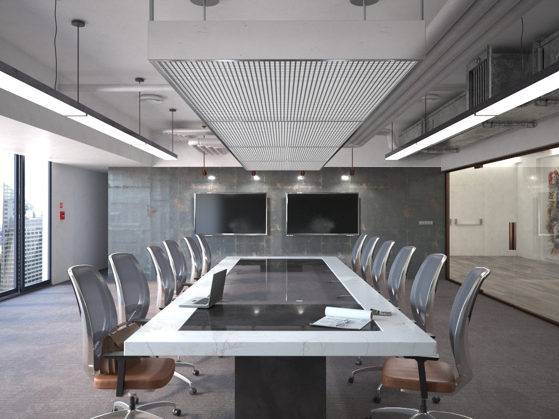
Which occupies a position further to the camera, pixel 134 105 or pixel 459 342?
pixel 134 105

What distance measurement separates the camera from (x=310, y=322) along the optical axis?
3.46 metres

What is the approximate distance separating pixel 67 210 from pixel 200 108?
833 cm

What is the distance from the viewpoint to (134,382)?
10.2ft

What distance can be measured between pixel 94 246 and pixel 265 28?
1115cm

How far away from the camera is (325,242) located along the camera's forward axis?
1090 centimetres

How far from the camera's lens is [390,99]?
5464 millimetres

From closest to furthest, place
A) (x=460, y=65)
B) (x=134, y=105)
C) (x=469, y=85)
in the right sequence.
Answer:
(x=460, y=65), (x=469, y=85), (x=134, y=105)

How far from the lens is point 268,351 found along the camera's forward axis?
9.64 ft

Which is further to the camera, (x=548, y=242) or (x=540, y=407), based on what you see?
(x=548, y=242)

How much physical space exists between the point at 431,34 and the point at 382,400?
2.87 metres

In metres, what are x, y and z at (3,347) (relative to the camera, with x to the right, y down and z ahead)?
(-3.12, 1.56, 5.46)

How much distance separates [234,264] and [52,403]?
358 centimetres

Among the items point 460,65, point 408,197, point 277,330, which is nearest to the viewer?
point 277,330

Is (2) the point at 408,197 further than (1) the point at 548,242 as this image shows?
Yes

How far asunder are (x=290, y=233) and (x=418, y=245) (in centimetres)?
289

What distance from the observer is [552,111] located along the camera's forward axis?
5484 millimetres

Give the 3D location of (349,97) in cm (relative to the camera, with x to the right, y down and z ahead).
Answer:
(47, -76, 329)

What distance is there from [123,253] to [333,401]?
88.8 inches

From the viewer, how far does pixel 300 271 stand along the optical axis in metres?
6.33

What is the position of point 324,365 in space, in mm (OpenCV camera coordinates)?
(308, 1065, 3307)

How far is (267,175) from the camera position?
10901mm

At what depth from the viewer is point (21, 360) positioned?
498 cm
